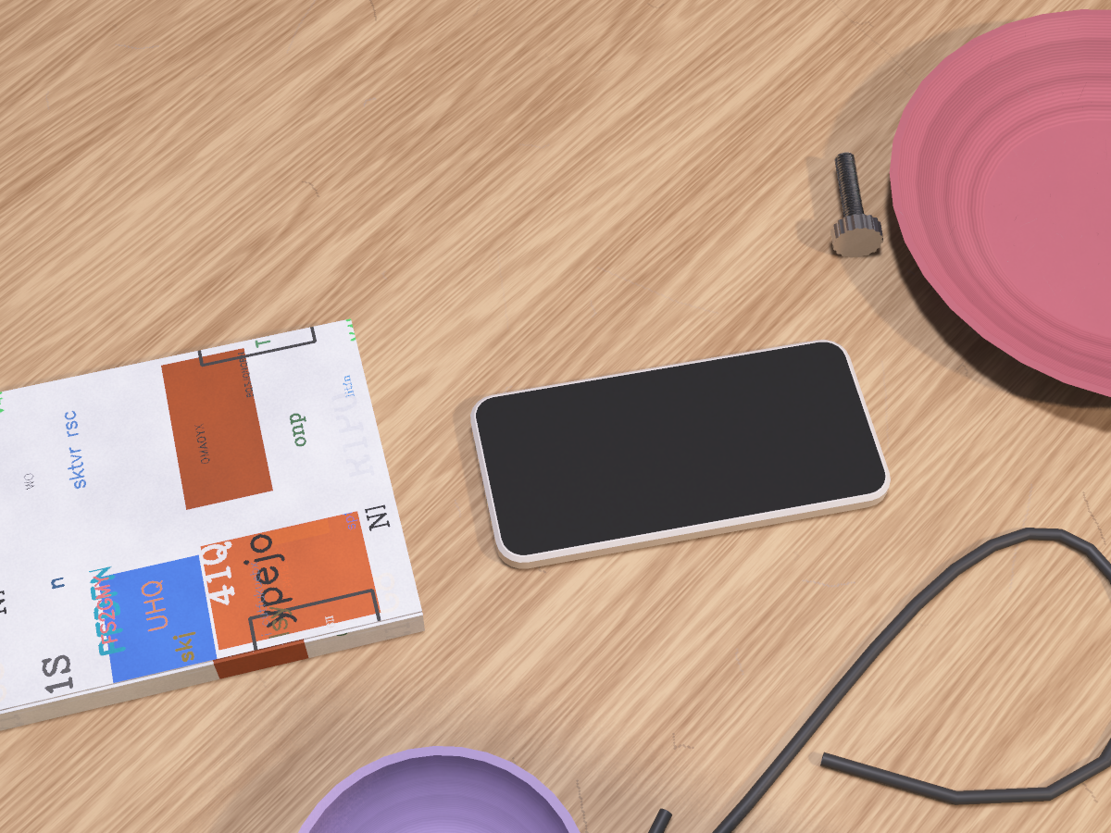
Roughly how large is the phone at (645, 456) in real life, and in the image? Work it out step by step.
True size ≈ 14.1 cm
Opposite edges: (483, 486), (869, 416)
Size in pixels = √((869 - 483)² + (486 - 416)²) = 392 px
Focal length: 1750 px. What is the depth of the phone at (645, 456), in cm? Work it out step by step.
Depth = focal length × true size / size in pixels = 1750 × 14.1 / 392 = 62.9 cm
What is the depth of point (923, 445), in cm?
63.1
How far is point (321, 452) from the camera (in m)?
0.611
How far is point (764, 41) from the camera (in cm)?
72.9
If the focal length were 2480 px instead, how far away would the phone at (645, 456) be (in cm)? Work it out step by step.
Depth = focal length × true size / size in pixels = 2480 × 14.1 / 392 = 89.2 cm
